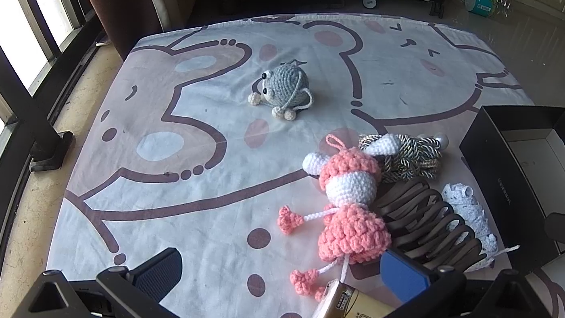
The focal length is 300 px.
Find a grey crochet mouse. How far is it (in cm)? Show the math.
Location: (285, 85)
Opposite edges: (272, 113), (300, 68)
Apparent size = sqrt((300 - 272)^2 + (113 - 68)^2) = 53 px
Actual size: about 6.2 cm
Depth = focal length * actual size / apparent size = 300 * 6.2 / 53 = 35.1 cm
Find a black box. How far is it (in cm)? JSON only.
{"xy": [534, 164], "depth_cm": 29.9}
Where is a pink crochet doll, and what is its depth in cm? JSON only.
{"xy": [354, 235], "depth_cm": 21.2}
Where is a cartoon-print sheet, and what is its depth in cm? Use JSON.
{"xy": [182, 165], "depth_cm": 31.9}
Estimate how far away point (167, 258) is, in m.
0.120
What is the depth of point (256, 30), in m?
0.463
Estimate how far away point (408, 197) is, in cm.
24.0
